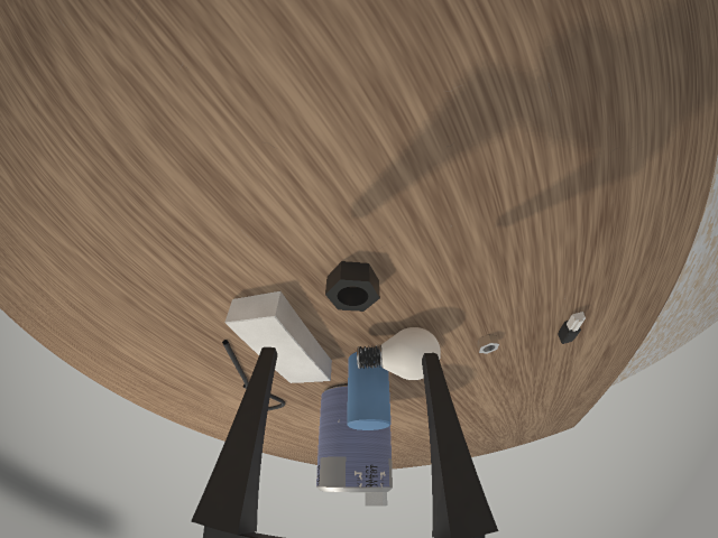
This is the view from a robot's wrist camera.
Which of the block at x=282, y=333 and the spot at x=251, y=432 is at the front, depth-wise?
Answer: the spot at x=251, y=432
is the can at x=350, y=450 closer than 30 centimetres to the camera
(yes/no)
Answer: yes
Judging by depth only, is the nut at x=352, y=278 nearer to the viewer than the plug at x=571, y=327? (yes/no)
Answer: yes
